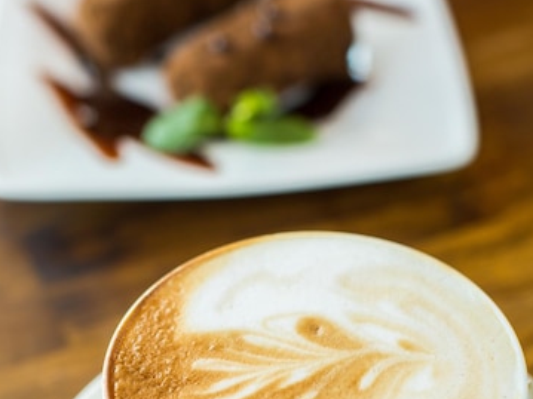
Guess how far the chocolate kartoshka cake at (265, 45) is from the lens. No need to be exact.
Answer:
about 0.63 metres
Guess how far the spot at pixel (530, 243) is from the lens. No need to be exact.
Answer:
about 0.55 metres
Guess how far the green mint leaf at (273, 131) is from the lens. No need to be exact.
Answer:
about 0.58 metres
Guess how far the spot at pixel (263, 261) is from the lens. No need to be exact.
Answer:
about 0.44 metres
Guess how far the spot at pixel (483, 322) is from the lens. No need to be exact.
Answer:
about 0.43 metres
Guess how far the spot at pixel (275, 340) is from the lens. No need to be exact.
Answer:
about 0.43 metres
